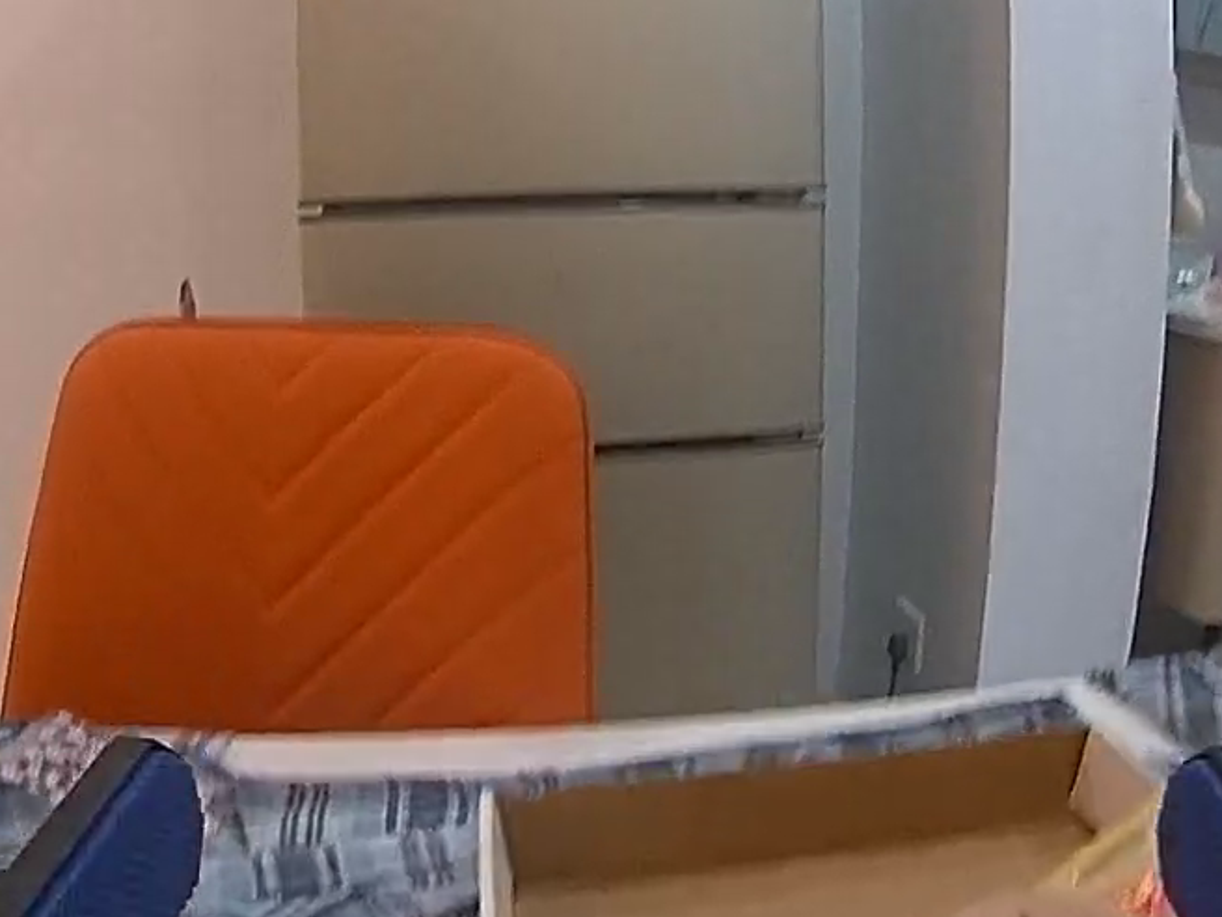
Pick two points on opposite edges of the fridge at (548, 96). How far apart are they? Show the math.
Actual size ≈ 51.6 cm
Opposite edges: (301, 100), (823, 92)
Size in the image = √((823 - 301)² + (100 - 92)²) = 522 px
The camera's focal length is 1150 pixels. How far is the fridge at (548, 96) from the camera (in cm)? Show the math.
Distance = focal length × actual size / size in the image = 1150 × 51.6 / 522 = 113.7 cm
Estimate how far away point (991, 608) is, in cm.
137.4
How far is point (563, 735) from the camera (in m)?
0.523
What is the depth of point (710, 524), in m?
1.187
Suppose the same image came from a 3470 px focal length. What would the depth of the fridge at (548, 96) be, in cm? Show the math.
Distance = focal length × actual size / size in the image = 3470 × 51.6 / 522 = 343.0 cm
